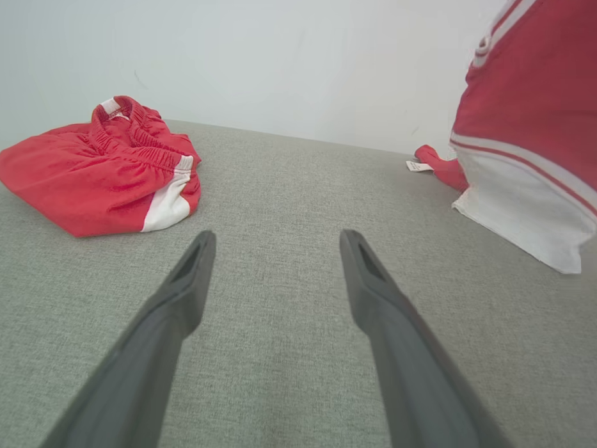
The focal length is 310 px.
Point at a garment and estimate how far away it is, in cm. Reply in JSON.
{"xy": [104, 171], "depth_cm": 24.2}
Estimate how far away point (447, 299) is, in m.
0.230
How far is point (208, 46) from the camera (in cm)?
57.8
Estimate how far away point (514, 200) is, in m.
0.277
